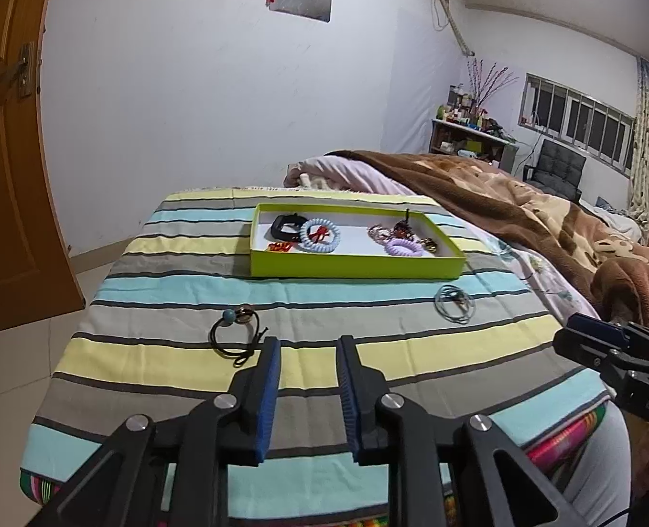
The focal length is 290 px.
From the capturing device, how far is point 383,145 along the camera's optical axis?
1.99 m

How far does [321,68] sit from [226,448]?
1.73 m

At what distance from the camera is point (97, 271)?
41.36 inches

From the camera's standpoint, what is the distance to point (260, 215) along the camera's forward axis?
17.20 inches

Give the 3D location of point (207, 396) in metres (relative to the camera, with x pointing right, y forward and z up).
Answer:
(-0.086, 0.191, -0.099)

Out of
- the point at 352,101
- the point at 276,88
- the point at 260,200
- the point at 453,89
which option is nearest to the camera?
the point at 260,200

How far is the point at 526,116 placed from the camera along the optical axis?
6.401 feet

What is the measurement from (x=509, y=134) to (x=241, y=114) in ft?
7.53

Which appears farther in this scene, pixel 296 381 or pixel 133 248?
pixel 133 248

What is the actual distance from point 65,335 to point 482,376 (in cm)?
115.4

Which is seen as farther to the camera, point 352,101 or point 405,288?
point 352,101

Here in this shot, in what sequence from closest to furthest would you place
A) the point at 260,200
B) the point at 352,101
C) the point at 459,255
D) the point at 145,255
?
the point at 145,255
the point at 459,255
the point at 260,200
the point at 352,101

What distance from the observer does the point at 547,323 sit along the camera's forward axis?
30.6cm

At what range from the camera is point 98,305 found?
242 mm

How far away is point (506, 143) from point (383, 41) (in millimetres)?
1218

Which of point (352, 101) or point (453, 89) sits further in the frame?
point (453, 89)

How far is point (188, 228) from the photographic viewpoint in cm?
40.6

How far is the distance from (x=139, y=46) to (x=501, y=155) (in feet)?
8.24

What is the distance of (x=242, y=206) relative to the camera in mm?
493

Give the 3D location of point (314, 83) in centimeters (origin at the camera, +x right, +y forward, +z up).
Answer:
(-4.0, 139.9, 98.6)

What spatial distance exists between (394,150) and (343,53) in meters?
0.89

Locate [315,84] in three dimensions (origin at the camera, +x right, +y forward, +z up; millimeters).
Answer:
(-38, 1402, 985)

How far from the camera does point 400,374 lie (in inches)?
9.16
